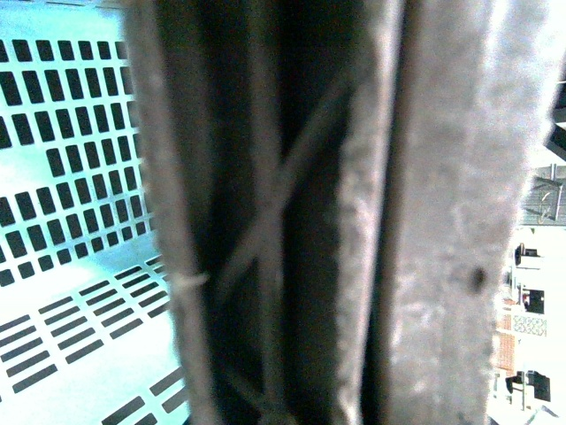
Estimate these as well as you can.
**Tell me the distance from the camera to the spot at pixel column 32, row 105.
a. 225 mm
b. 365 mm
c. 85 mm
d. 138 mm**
a

